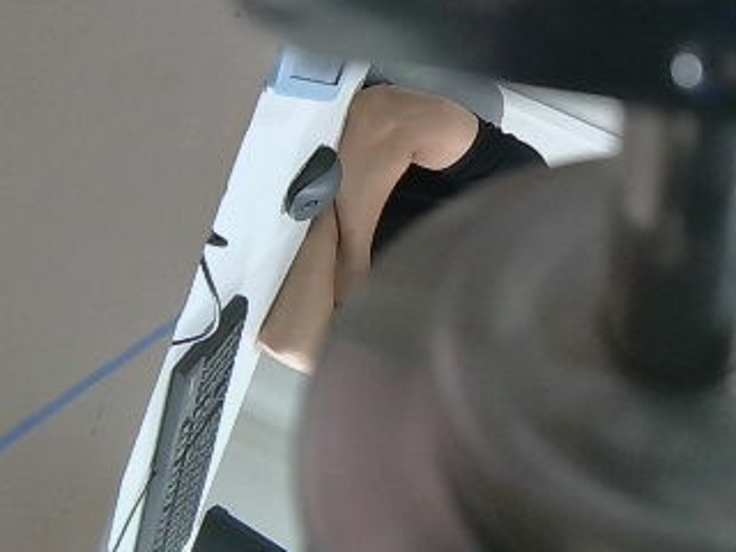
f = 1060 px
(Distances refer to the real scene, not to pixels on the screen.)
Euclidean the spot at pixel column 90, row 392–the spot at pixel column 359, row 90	79.6 centimetres
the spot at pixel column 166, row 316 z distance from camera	69.5 centimetres
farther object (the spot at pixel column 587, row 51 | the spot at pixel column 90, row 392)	the spot at pixel column 90, row 392
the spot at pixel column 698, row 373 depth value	12.0 centimetres
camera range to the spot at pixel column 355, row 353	13.9 centimetres
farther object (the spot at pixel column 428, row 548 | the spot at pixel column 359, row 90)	the spot at pixel column 359, row 90
